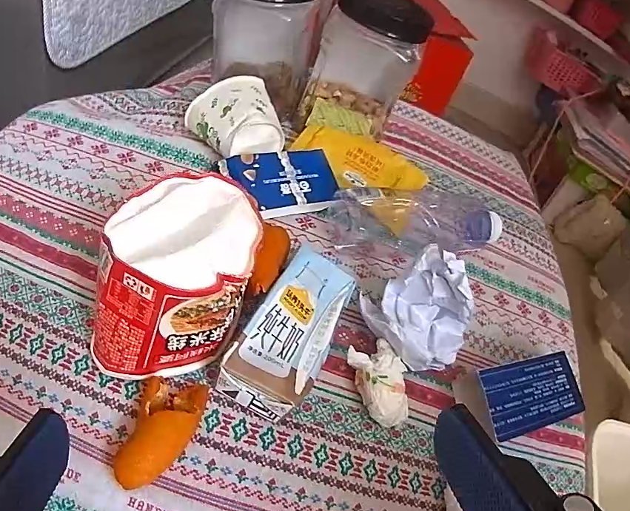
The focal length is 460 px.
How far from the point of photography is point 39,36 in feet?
1.47

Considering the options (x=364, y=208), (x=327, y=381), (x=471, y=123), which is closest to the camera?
(x=327, y=381)

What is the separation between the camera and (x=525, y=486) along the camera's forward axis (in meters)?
0.08

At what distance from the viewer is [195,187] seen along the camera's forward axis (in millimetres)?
257

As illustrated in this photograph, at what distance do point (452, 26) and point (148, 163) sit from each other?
779 millimetres

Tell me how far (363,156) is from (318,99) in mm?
85

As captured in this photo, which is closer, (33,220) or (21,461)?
(21,461)

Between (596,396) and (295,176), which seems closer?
(295,176)

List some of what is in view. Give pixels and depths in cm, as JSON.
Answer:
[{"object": "paper cup", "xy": [235, 120], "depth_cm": 37.4}, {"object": "orange peel", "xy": [161, 434], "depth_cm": 22.3}, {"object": "red noodle cup", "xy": [172, 279], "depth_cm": 21.3}, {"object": "milk carton", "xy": [291, 330], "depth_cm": 29.1}, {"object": "tissue wad", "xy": [383, 382], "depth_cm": 28.6}]

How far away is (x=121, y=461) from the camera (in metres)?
0.21

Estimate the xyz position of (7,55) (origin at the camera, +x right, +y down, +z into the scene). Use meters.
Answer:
(-0.408, -0.287, 0.477)

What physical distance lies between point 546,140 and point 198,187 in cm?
99.8

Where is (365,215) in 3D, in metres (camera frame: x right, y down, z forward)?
(0.040, -0.032, 0.361)

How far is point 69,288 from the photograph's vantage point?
0.28 m

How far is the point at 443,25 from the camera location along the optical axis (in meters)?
0.85

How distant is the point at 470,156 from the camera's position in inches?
21.76

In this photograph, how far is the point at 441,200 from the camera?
0.39 meters

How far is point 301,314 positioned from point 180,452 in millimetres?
120
